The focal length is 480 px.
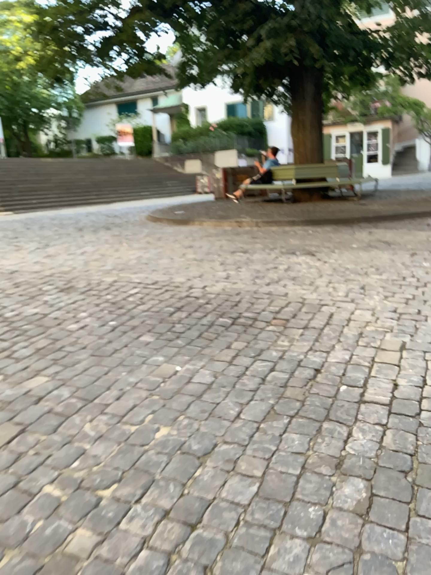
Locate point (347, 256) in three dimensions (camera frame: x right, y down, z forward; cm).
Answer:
(129, -24, 466)

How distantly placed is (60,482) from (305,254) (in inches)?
138

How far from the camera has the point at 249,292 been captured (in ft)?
13.0

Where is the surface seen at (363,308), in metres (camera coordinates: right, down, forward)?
(1.10, 0.20, 3.56)

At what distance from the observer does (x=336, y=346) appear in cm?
292

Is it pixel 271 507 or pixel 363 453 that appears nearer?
pixel 271 507

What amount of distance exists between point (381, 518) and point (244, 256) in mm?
3469

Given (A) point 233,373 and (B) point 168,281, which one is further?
(B) point 168,281

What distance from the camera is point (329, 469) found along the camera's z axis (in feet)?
6.06

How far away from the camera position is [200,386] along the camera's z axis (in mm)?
2500

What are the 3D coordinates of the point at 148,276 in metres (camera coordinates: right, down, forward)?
(-0.61, -0.05, 4.45)

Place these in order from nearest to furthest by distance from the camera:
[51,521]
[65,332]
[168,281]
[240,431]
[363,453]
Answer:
[51,521] → [363,453] → [240,431] → [65,332] → [168,281]

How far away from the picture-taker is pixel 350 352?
111 inches

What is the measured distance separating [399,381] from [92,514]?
163 centimetres

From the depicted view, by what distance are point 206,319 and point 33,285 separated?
203 centimetres

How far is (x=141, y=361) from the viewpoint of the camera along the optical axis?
2.82 m

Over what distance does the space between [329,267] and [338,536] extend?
10.1 ft

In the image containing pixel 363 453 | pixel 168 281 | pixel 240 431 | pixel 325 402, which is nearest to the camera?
pixel 363 453

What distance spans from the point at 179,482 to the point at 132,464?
0.22 metres

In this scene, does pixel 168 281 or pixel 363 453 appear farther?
pixel 168 281

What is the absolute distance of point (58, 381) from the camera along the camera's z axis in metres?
2.61

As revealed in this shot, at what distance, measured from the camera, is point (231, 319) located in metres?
3.44

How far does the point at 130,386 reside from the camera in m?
2.53
